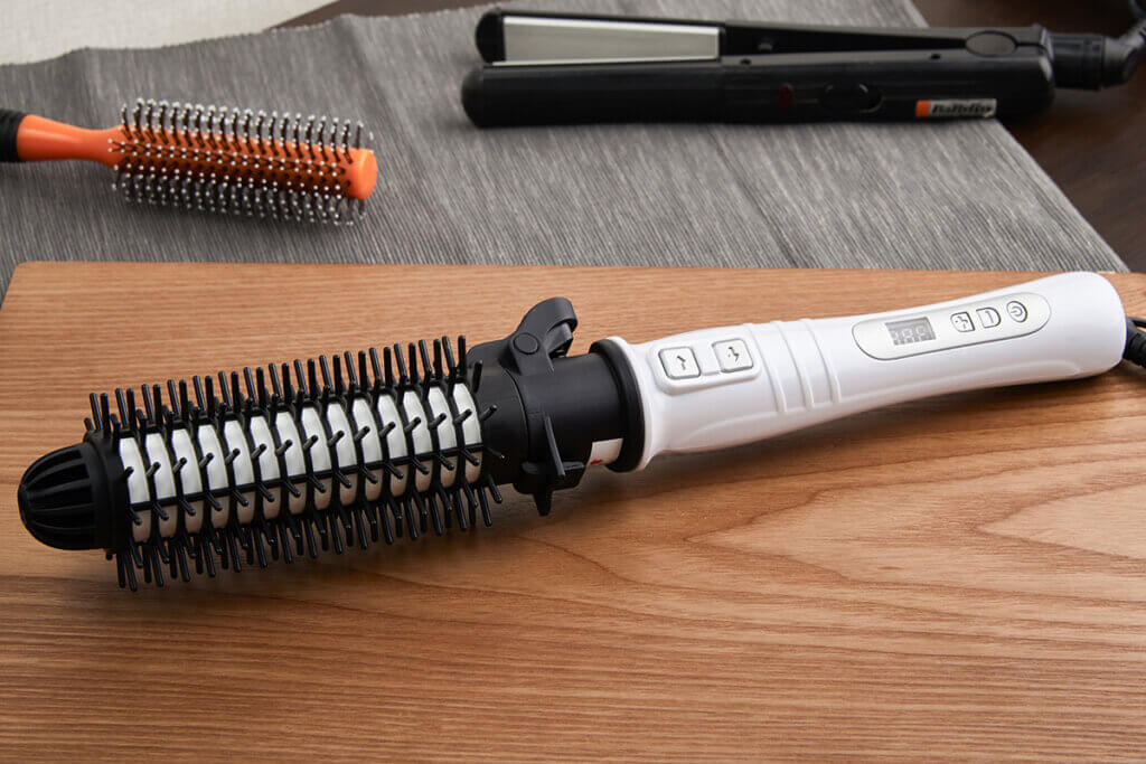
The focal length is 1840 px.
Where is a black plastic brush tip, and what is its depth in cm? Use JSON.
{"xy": [66, 499], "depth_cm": 52.8}
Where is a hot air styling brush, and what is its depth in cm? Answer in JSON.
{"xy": [508, 425], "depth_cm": 55.8}
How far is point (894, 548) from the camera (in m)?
0.587
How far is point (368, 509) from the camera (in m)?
0.558
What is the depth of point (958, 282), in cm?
66.8
